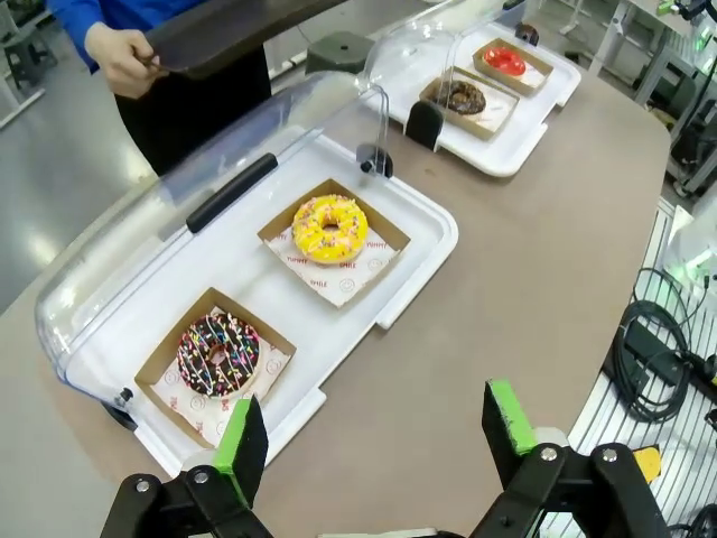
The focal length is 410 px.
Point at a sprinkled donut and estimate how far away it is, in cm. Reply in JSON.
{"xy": [217, 353], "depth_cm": 40.2}
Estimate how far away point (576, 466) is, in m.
0.088
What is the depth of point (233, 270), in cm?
49.1
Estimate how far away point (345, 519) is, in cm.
37.1
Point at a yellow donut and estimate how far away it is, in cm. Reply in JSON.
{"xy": [329, 226], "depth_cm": 51.2}
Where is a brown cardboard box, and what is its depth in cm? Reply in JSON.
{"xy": [325, 279], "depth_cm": 48.6}
